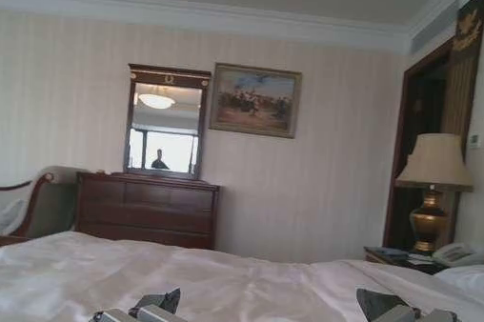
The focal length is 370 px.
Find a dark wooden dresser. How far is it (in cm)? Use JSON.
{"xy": [121, 207], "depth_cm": 304.2}
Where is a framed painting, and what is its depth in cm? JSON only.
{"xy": [254, 100], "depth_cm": 347.5}
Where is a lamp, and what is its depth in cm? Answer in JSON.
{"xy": [434, 167], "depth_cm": 211.9}
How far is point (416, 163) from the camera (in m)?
2.212
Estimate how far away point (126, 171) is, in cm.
346.1
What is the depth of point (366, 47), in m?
3.462
